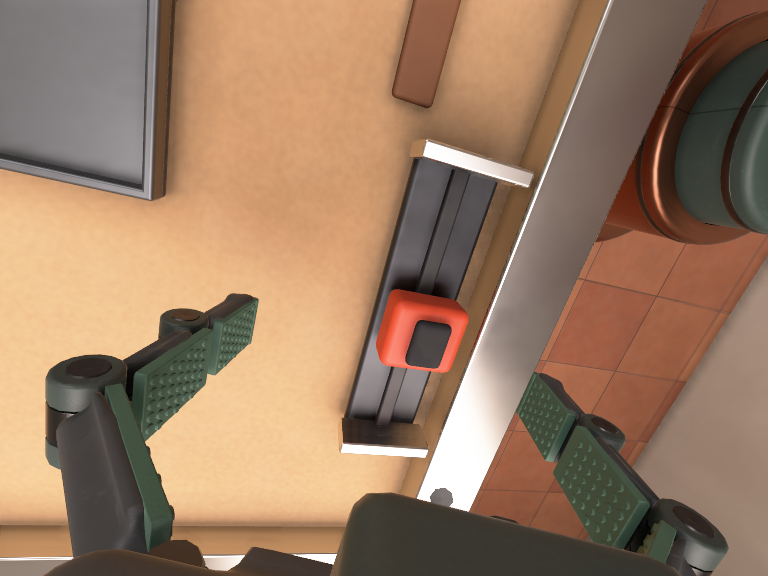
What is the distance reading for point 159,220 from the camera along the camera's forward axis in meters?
0.208

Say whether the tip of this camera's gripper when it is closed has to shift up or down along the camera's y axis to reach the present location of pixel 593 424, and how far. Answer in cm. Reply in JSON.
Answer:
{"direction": "down", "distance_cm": 1.9}

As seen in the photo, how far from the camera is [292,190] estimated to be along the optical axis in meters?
0.215

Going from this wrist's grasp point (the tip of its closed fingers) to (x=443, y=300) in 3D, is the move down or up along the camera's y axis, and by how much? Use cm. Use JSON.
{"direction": "up", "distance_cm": 2.6}

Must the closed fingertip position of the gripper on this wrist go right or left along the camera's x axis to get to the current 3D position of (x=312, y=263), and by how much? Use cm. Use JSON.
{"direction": "left", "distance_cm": 5.3}

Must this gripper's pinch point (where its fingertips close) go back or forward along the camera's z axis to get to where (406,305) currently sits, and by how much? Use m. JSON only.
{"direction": "forward", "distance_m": 0.040}

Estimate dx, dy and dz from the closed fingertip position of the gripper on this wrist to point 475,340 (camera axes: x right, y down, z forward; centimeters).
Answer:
(6.3, 0.4, 7.9)

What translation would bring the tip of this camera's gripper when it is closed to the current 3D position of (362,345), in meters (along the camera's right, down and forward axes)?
(-0.021, 0.011, 0.096)

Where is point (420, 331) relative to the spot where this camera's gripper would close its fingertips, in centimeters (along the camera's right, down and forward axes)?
(1.8, -0.8, 3.8)

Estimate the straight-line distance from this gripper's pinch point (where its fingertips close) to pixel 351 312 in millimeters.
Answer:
90

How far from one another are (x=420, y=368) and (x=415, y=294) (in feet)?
0.163

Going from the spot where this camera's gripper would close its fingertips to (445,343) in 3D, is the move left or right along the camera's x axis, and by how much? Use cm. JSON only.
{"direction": "right", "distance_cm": 3.5}

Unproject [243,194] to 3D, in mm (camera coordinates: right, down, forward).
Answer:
(-88, -58, 211)

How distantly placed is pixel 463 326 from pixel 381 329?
0.054 m

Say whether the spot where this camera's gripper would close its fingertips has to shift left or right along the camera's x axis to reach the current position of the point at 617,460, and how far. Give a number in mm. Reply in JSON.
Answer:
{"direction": "right", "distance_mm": 74}

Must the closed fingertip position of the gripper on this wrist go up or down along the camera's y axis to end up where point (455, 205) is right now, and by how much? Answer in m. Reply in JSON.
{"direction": "up", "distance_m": 0.087}

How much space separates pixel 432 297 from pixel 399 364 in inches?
1.96

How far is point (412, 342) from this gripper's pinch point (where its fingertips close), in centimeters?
4.4

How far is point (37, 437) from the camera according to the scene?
24.6 centimetres

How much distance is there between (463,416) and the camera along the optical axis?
26.9 centimetres
